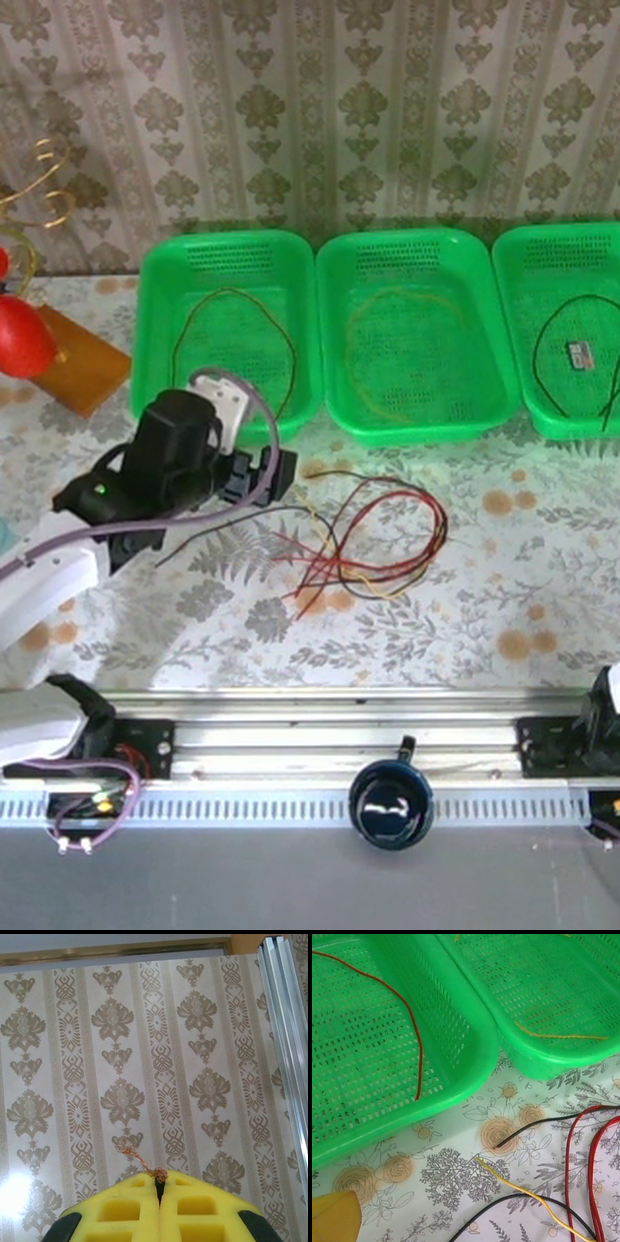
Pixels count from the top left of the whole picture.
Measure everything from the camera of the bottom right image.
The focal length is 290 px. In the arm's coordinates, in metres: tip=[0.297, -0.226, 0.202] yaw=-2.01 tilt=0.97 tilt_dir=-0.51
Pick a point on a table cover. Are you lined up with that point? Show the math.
Table cover: at (434, 1142)
Spot straight below the gripper: (471, 1237)
Offset right in the image ≈ -0.039 m
Offset up in the image ≈ 0.087 m
Image right, in the arm's axes = (cos(yaw), sin(yaw)) = (cos(-2.01), sin(-2.01)) = (-0.425, -0.905)
Image up, in the arm's axes = (-sin(yaw), cos(yaw)) = (0.905, -0.425)
Move = offset right * image right + offset up * image up = -0.039 * (-0.425, -0.905) + 0.087 * (0.905, -0.425) = (0.095, -0.002) m
Target = tip + move = (0.297, -0.226) + (0.095, -0.002) = (0.392, -0.228) m
Distance to move = sqrt(0.095^2 + (-0.002)^2) = 0.095 m
Lined up (within 0.02 m)? 0.095 >= 0.02, so no
